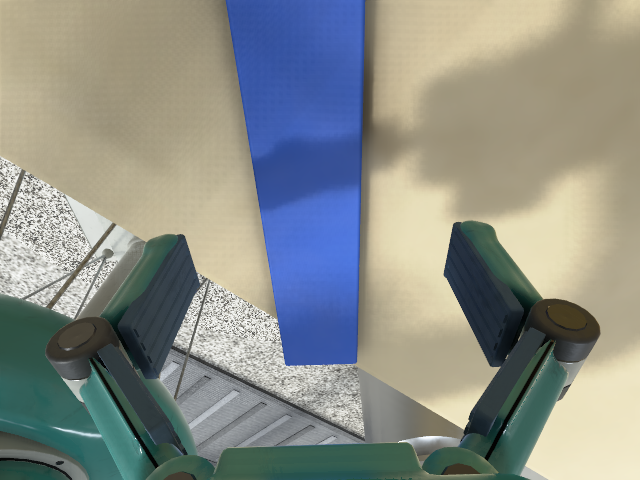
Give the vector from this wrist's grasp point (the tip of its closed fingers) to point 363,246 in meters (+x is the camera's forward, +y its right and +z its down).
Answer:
(0.067, 0.025, -0.001)

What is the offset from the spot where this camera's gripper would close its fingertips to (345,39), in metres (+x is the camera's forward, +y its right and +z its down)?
(-0.003, 0.010, -0.080)

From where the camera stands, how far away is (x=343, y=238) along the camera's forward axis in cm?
18.5

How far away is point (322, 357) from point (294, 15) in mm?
196

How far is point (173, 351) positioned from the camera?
152.7cm

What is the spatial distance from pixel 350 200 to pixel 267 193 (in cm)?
4.0

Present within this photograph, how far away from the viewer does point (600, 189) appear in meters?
0.183

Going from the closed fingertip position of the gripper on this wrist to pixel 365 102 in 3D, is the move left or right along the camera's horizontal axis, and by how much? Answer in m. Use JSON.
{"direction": "right", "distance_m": 0.020}

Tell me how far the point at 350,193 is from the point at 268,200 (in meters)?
0.039

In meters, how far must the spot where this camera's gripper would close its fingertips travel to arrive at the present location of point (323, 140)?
0.052

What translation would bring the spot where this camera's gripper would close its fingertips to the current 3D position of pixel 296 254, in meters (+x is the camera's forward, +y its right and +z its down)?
(0.055, -0.012, 0.003)

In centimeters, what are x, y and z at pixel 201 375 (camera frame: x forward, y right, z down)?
(163.2, -54.1, 61.8)

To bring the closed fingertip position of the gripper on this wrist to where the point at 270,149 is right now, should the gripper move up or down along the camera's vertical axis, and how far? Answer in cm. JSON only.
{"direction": "up", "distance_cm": 4.5}

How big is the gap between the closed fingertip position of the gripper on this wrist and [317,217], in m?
0.045

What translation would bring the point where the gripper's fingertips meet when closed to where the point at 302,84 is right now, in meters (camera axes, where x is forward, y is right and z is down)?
(0.006, -0.007, -0.067)

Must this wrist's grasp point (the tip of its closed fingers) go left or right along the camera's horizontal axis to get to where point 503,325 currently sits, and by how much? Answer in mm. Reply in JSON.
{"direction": "right", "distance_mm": 50}

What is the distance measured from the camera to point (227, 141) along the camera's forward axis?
0.168m

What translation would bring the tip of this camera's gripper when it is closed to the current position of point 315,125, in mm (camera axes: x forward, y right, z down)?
(15, -2, -54)

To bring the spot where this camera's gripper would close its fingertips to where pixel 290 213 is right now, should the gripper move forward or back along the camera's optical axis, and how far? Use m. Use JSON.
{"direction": "forward", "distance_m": 0.040}

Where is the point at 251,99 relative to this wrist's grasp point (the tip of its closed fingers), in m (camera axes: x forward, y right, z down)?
(0.009, -0.028, -0.062)
